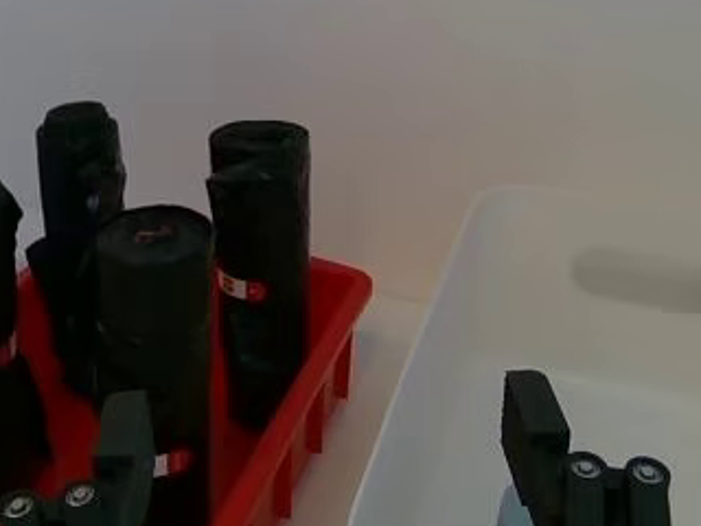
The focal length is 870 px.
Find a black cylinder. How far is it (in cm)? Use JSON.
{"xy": [259, 183], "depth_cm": 38.9}
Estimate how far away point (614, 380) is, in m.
0.491
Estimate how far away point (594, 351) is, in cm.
49.1
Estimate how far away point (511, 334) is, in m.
0.502
